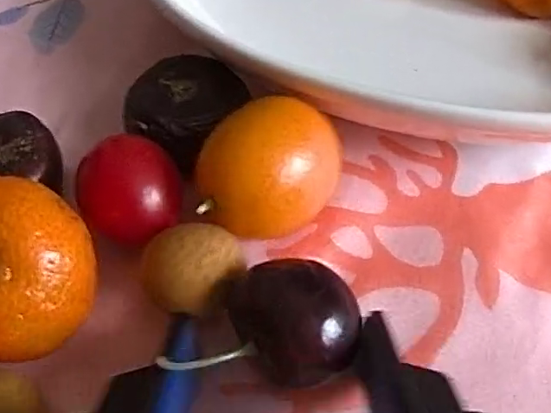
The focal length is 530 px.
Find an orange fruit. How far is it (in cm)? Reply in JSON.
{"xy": [267, 167], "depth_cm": 12.6}
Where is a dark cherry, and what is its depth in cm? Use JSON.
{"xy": [297, 312], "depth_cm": 10.8}
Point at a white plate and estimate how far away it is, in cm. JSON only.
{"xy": [333, 35], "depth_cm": 19.2}
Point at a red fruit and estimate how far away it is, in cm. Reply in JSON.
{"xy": [127, 187], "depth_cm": 13.0}
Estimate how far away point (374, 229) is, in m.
0.148
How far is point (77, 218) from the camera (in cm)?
12.3
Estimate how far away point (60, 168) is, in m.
0.148
